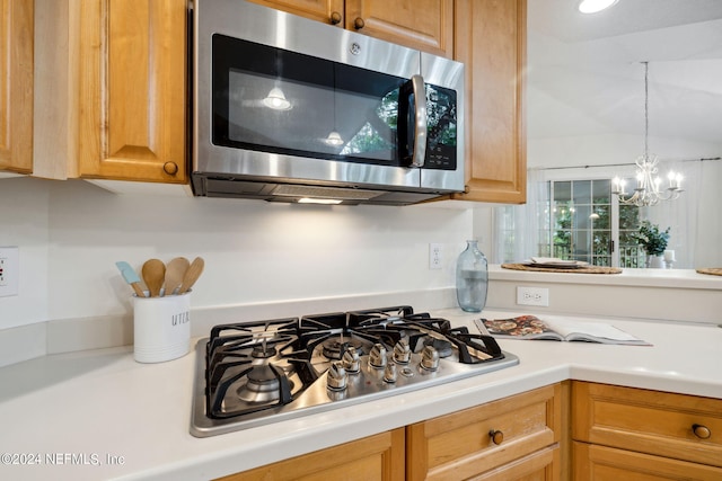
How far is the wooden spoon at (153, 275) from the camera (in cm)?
99.6
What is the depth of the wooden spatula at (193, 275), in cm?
101.9
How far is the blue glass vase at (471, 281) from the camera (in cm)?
151.2
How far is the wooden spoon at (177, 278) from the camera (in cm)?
101.1
